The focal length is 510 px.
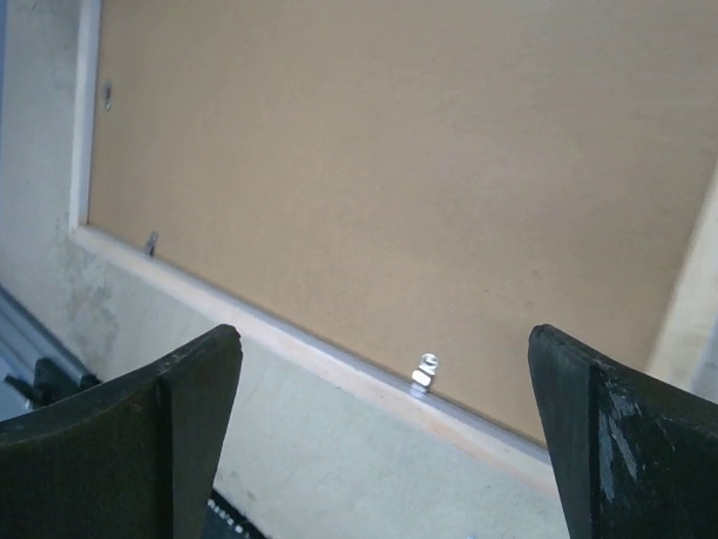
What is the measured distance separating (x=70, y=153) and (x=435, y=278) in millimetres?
367

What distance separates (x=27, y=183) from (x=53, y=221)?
6.2 cm

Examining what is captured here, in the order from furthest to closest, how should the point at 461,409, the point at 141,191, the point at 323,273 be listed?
the point at 141,191
the point at 323,273
the point at 461,409

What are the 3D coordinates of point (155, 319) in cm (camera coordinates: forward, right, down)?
(39.5, -15.4, 3.9)

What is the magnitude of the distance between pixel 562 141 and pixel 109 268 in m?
0.37

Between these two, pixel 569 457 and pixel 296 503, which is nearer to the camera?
pixel 569 457

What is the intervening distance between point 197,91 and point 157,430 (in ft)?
0.97

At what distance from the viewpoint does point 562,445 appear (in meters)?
0.12

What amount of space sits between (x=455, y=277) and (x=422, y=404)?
2.63 inches

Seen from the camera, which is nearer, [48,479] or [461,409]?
[48,479]

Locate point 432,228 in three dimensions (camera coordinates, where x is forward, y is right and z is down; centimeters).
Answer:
(24.4, 3.5, -2.0)

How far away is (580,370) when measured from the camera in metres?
0.11

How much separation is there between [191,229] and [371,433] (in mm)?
188

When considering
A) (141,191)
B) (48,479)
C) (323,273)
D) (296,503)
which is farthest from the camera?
(141,191)

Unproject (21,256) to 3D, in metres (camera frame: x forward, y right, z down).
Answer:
(0.535, -0.342, -0.013)

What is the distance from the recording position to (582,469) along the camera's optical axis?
10.6cm

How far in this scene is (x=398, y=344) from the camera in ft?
0.85

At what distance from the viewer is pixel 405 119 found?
0.25m

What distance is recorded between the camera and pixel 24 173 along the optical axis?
51.5cm

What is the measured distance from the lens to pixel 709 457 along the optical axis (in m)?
0.06

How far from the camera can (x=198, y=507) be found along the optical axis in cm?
11.7

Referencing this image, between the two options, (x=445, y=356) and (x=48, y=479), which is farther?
(x=445, y=356)

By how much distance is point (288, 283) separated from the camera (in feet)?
1.00
